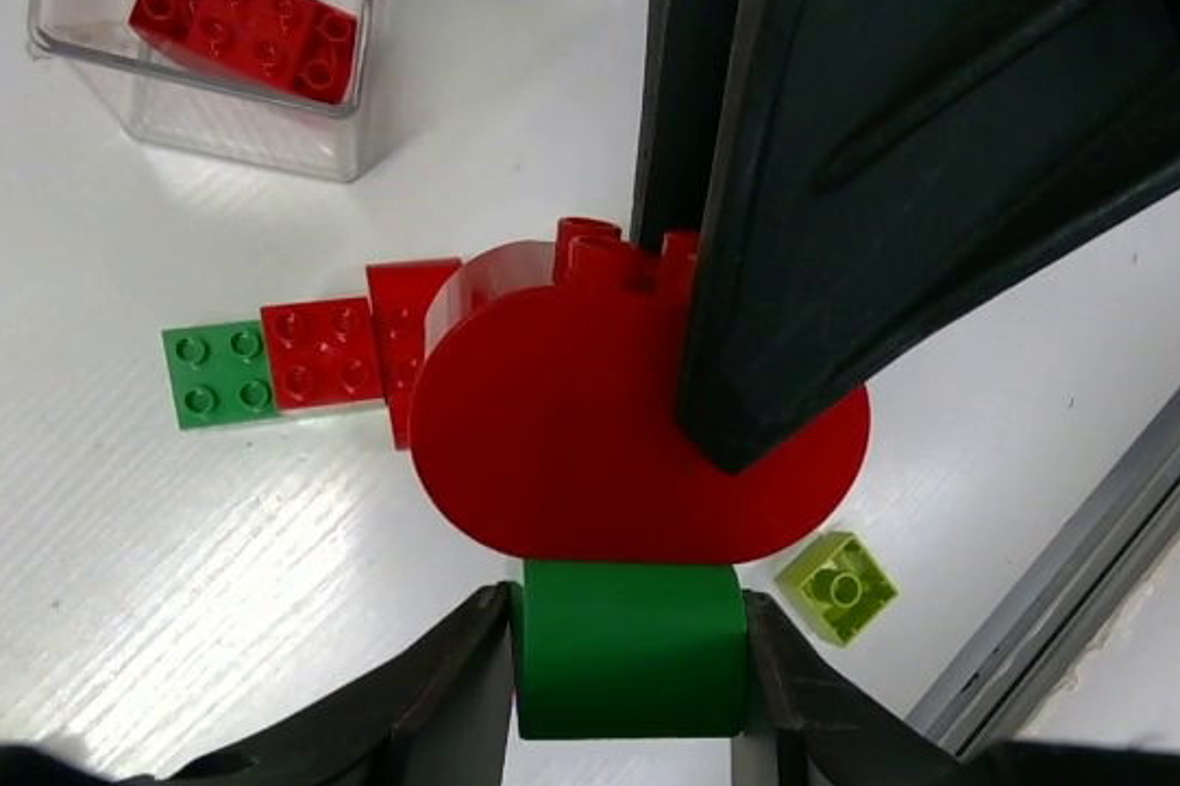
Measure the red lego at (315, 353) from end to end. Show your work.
True size ≈ 3.1 cm
Edges: (271, 361), (376, 344)
Size in the image = √((376 − 271)² + (361 − 344)²) = 106 px
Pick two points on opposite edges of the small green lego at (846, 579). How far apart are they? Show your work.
True size ≈ 3.5 cm
Edges: (804, 615), (871, 559)
Size in the image = √((871 − 804)² + (615 − 559)²) = 87 px
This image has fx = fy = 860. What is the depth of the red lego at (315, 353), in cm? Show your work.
Depth = focal length × true size ÷ size in the image = 860 × 3.1 ÷ 106 = 25.2 cm
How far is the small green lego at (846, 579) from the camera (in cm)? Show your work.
Depth = focal length × true size ÷ size in the image = 860 × 3.5 ÷ 87 = 34.6 cm
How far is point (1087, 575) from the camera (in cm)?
38.2
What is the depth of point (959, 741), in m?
0.366
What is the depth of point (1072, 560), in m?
0.381
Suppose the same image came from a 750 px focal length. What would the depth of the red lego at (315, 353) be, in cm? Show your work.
Depth = focal length × true size ÷ size in the image = 750 × 3.1 ÷ 106 = 21.9 cm
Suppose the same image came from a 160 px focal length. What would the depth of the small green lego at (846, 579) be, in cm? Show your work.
Depth = focal length × true size ÷ size in the image = 160 × 3.5 ÷ 87 = 6.4 cm
